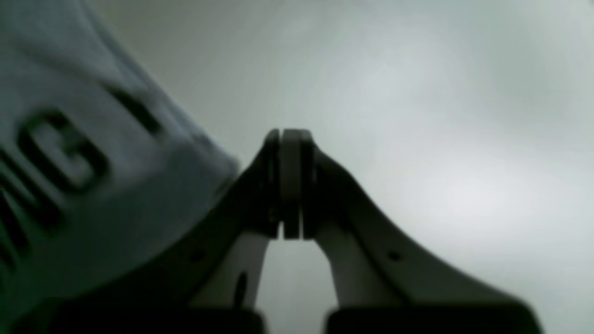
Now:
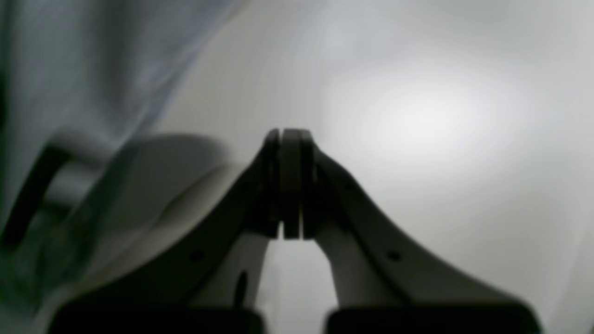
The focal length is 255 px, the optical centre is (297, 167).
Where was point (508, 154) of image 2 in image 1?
out of view
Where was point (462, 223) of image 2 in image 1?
out of view
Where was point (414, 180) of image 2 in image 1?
out of view
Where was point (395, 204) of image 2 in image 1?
out of view
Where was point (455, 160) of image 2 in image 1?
out of view
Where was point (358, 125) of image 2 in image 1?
out of view
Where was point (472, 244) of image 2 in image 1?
out of view
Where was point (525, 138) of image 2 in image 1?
out of view
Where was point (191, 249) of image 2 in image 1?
on the gripper
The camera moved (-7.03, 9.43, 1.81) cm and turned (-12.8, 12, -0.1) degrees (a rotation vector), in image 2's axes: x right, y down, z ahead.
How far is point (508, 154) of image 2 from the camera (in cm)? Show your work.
In image 1: out of view, so can't triangulate
Depth ≈ 18.3 cm
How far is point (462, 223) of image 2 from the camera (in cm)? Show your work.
In image 1: out of view, so can't triangulate
Depth ≈ 18.1 cm
